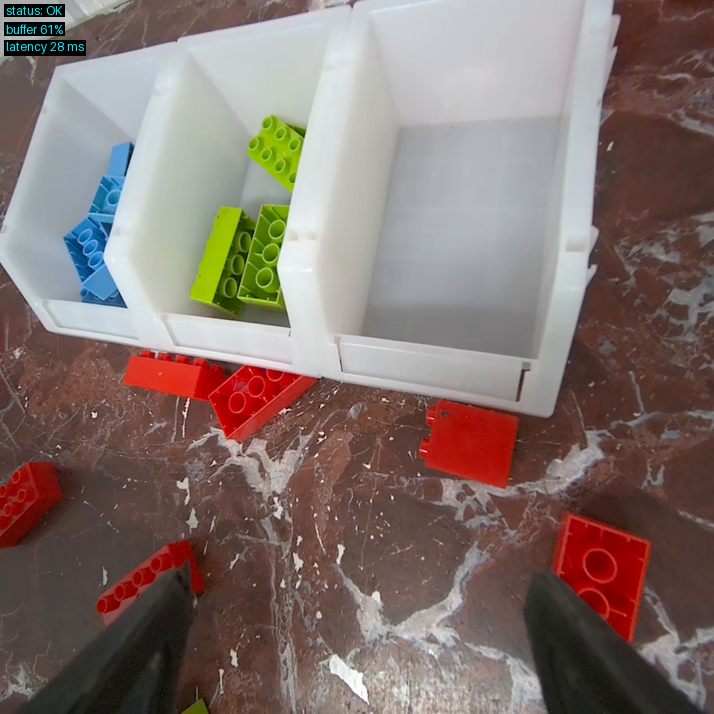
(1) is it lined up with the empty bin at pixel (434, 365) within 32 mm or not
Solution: no
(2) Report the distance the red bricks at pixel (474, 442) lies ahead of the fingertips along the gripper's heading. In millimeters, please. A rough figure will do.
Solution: 93 mm
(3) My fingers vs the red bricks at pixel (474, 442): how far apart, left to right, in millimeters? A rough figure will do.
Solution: right: 60 mm
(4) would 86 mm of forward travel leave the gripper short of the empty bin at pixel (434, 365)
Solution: yes
